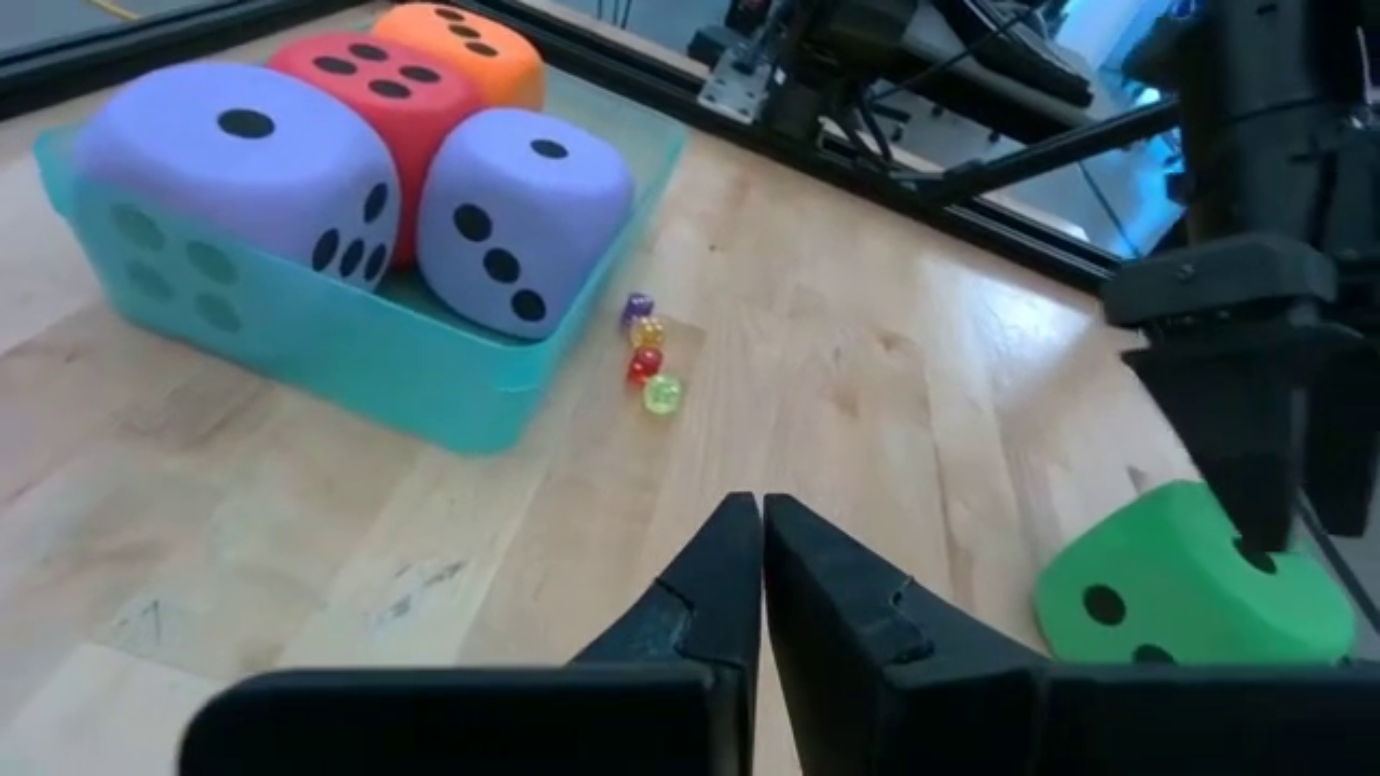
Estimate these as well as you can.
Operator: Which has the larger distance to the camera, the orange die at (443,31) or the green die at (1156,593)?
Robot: The orange die
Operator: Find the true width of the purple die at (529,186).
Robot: 7.7 centimeters
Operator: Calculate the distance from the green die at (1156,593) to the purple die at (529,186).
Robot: 28.9 centimeters
